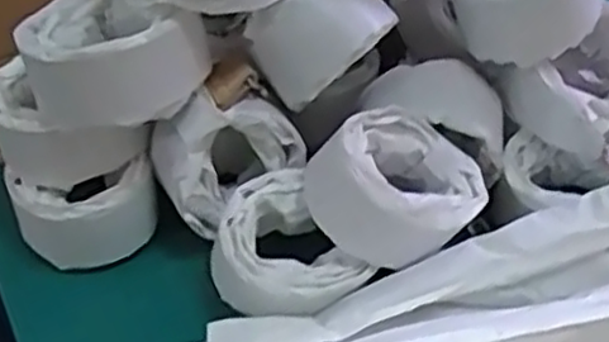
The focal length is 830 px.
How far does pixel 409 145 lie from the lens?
491 millimetres

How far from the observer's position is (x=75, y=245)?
1.694 ft

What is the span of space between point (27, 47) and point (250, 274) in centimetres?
16.9

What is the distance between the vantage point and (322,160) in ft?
1.622

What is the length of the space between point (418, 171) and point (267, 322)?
131 mm

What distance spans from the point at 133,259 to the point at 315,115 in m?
0.155

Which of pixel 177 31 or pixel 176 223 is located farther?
pixel 176 223

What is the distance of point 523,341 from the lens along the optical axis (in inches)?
14.85

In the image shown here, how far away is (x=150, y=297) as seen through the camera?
56.7 centimetres

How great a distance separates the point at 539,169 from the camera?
21.63 inches

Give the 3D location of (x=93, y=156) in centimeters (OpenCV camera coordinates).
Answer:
(-12.2, -0.8, 49.3)

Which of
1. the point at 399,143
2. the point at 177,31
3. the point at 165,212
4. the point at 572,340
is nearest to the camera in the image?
the point at 572,340

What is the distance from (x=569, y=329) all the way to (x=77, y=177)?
29.4cm

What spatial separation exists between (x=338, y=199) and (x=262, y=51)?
98 millimetres

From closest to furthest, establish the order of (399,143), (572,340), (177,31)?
1. (572,340)
2. (177,31)
3. (399,143)

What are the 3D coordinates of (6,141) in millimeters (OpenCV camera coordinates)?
(-173, -17, 497)

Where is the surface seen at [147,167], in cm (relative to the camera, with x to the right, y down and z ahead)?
(-9.6, -0.2, 52.0)

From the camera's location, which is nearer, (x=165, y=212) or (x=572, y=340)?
(x=572, y=340)

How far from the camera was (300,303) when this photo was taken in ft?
1.540

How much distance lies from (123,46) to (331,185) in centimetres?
14.3

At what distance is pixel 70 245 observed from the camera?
1.695 feet

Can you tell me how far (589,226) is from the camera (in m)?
0.459

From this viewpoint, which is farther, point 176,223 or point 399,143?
point 176,223
